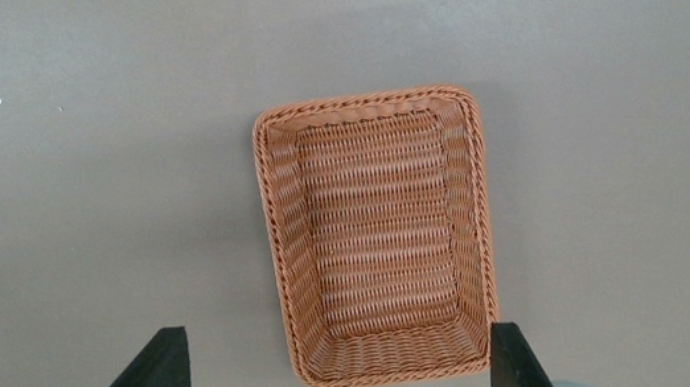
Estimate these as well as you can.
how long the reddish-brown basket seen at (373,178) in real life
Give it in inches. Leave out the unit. 13.3
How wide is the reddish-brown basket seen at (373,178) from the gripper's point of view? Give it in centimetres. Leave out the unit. 24.1
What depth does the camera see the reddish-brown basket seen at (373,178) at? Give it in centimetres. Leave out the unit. 61.2
